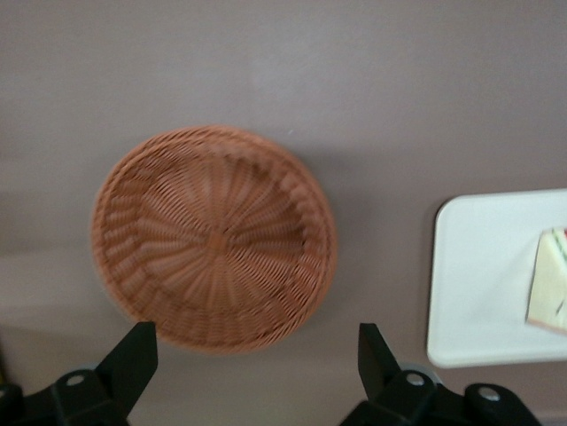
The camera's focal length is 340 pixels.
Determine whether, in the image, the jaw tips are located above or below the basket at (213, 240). below
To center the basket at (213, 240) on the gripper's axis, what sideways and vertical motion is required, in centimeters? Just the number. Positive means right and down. -8.2, 2.7
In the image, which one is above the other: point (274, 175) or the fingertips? point (274, 175)
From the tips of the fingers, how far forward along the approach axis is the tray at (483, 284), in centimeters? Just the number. 31.4
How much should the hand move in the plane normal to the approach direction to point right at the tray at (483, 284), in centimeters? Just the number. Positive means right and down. 29.7, 9.7
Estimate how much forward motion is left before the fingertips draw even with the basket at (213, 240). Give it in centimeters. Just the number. 29.0
